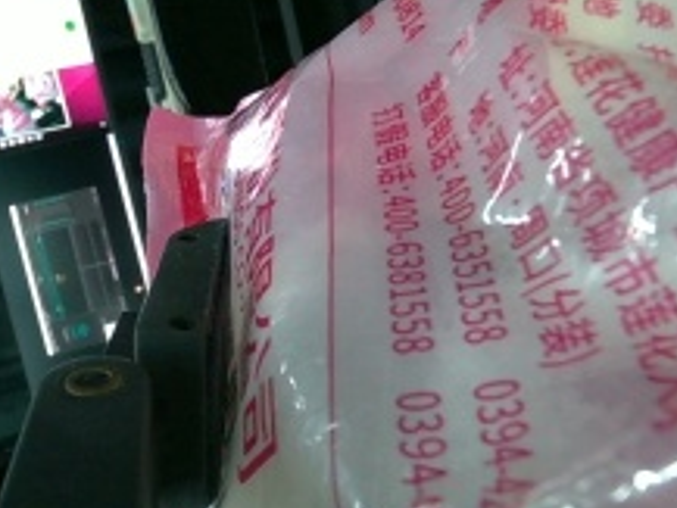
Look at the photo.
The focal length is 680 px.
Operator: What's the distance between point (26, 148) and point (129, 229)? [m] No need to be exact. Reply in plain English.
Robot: The distance of point (26, 148) from point (129, 229) is about 0.3 m.
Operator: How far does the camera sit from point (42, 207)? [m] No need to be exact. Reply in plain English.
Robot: Relative to the camera, point (42, 207) sits at a depth of 1.7 m.
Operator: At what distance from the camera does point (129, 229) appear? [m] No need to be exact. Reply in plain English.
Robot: Point (129, 229) appears at a camera distance of 1.7 m.
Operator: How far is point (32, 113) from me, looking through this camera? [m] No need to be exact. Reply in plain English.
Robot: From where the picture was taken, point (32, 113) is about 1.7 m away.
